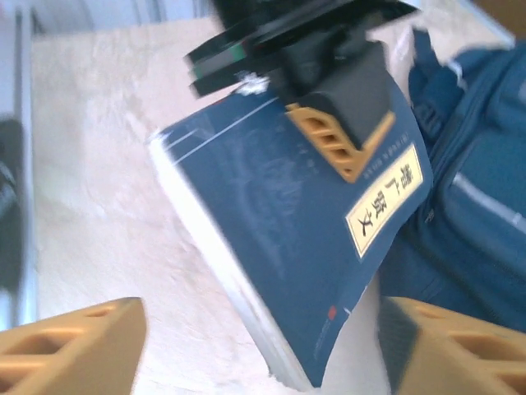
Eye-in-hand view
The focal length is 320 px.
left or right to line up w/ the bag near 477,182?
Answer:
right
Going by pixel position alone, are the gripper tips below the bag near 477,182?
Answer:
yes
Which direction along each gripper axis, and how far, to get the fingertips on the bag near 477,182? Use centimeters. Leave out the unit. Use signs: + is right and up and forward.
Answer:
19.3, -4.8, 20.0
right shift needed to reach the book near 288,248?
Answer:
yes
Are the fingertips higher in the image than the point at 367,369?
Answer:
yes
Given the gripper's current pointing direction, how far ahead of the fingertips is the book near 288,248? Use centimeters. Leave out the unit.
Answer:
5.0
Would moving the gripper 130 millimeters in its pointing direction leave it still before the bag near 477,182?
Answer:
yes
